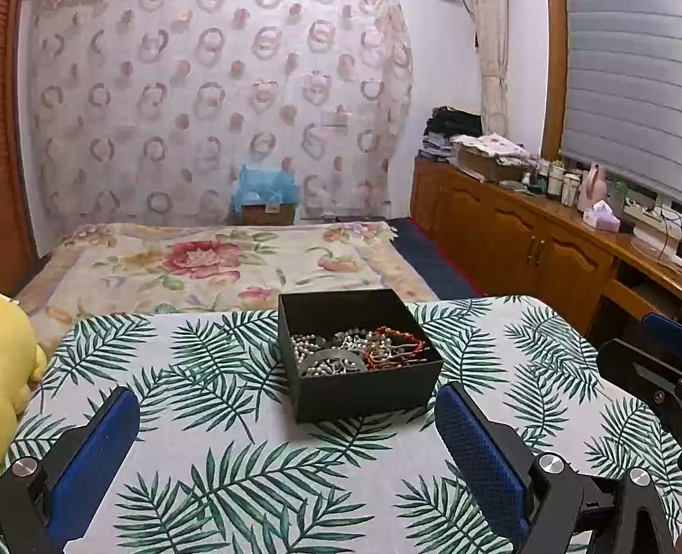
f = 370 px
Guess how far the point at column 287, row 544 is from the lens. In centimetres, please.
approx. 19.7 cm
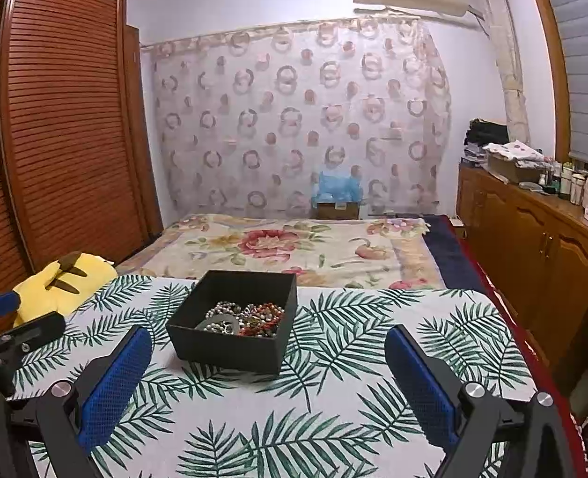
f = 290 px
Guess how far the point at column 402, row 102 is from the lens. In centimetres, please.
approx. 183.8 cm
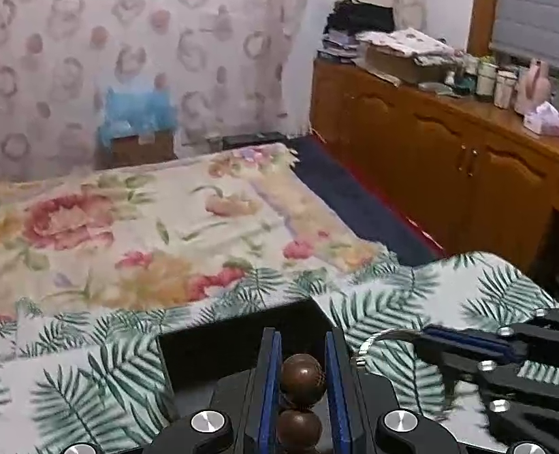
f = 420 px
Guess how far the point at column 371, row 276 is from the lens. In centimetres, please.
approx. 86.7 cm
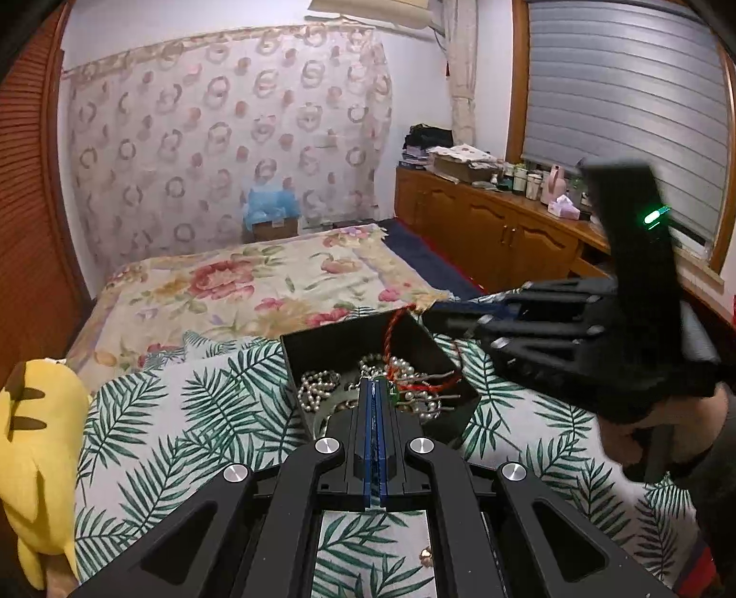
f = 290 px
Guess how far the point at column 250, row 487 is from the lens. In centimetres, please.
approx. 5.9 cm
